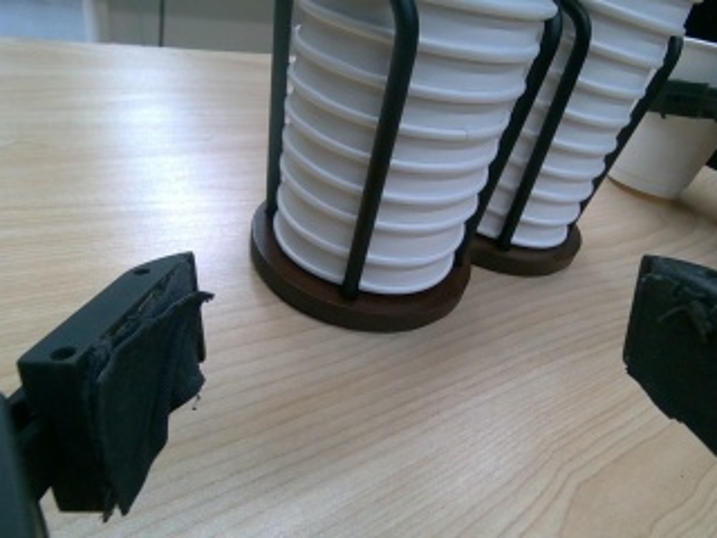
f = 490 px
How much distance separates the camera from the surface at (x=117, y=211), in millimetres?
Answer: 234 mm
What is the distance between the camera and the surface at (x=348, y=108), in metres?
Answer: 0.161 m
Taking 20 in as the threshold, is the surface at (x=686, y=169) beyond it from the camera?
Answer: Nope
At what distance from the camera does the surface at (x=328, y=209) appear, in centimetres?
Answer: 18.4 cm
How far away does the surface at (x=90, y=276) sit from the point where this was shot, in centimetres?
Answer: 19.6 cm
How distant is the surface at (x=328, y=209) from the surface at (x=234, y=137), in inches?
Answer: 6.7 in
